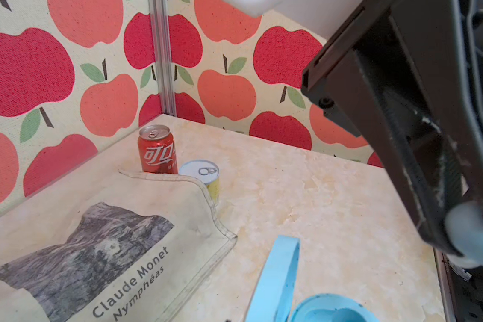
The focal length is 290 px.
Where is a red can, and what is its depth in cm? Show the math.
Position in the image: (157, 150)
Opposite edges: (153, 125), (160, 173)
Apparent size = sqrt((160 - 153)**2 + (173 - 125)**2) = 49 px
True size ~ 8.3 cm
Depth = focal length * true size / apparent size = 290 * 8.3 / 49 = 49.1 cm
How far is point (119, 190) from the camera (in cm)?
50.3
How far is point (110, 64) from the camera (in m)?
0.70
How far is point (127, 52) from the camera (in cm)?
74.4
